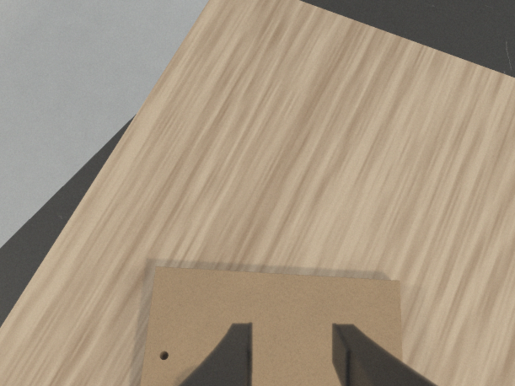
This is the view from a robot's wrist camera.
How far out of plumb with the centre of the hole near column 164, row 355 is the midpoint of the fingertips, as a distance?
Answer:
Approx. 86 mm.
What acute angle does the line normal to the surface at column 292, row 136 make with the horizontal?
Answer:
Approx. 90°.
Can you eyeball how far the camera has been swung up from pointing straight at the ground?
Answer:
Approx. 23°.
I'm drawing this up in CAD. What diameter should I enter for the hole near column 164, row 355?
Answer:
Approx. 6 mm.
